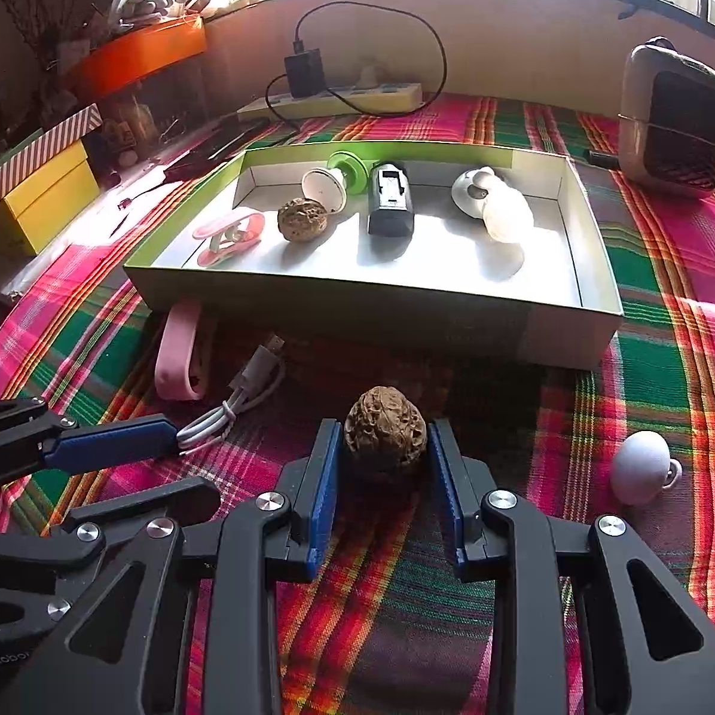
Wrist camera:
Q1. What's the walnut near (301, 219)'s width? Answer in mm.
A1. 29mm

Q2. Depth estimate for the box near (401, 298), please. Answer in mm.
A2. 134mm

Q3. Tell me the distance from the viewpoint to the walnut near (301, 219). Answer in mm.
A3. 199mm

